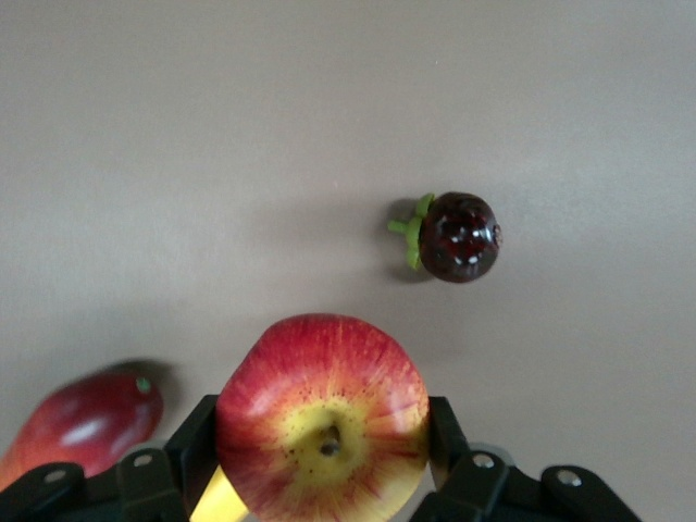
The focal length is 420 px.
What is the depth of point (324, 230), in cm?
30.6
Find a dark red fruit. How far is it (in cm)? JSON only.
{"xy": [460, 239], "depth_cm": 26.8}
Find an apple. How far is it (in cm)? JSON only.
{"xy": [322, 408], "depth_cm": 12.7}
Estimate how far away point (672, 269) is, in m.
0.35
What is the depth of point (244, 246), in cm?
29.9
